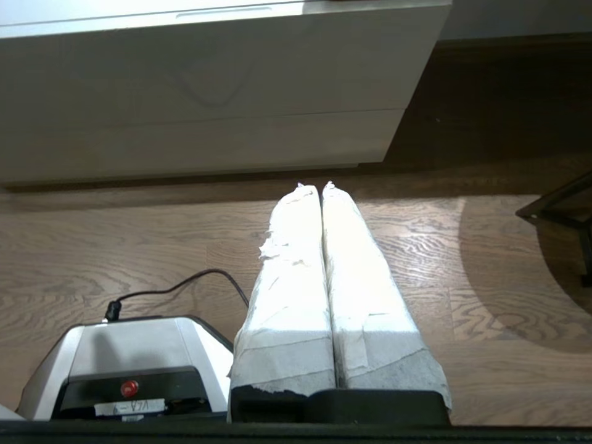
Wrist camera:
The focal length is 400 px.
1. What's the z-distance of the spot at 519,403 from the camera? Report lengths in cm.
91.2 cm
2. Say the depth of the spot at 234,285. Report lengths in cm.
101.1 cm
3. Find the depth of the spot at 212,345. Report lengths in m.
0.734 m
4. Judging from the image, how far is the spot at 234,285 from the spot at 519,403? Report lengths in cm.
71.9 cm
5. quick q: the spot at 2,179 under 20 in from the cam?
No
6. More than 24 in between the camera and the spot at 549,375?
Yes
